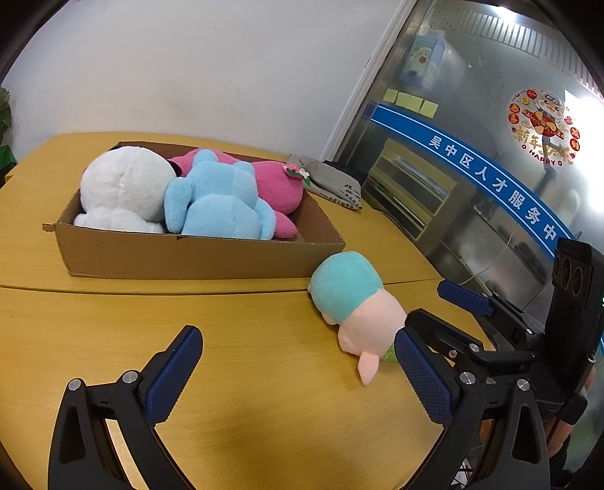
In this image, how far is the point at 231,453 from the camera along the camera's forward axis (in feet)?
0.55

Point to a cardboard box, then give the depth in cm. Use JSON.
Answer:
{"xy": [196, 258], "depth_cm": 29.0}

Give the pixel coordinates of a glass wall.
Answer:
(472, 151)

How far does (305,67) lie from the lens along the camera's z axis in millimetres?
756

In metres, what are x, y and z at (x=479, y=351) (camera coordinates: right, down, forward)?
(0.103, 0.053, 0.094)

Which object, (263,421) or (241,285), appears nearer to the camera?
(263,421)

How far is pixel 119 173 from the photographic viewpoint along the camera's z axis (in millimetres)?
224

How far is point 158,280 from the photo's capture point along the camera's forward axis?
28.7 cm

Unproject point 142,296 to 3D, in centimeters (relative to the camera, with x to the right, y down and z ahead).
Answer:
(-20.9, 5.1, 25.8)

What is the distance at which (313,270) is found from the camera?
1.381ft

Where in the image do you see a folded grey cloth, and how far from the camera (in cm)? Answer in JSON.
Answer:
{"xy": [332, 183], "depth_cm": 82.4}

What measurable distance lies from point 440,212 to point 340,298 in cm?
71.3

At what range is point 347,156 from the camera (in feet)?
3.76

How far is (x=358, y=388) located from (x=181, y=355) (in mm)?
279

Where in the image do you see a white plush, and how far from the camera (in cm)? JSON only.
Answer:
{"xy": [127, 185], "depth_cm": 23.2}

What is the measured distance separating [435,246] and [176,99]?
1.18 meters

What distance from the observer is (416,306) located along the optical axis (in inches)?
19.94

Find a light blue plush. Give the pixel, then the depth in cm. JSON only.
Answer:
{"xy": [219, 204], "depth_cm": 30.7}

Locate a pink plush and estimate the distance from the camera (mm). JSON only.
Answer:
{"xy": [278, 185], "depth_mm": 461}

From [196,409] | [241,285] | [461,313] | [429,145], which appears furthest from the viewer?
[429,145]

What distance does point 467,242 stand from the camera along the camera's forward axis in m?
0.68

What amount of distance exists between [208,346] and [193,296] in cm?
8.1

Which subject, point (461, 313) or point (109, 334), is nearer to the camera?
point (109, 334)
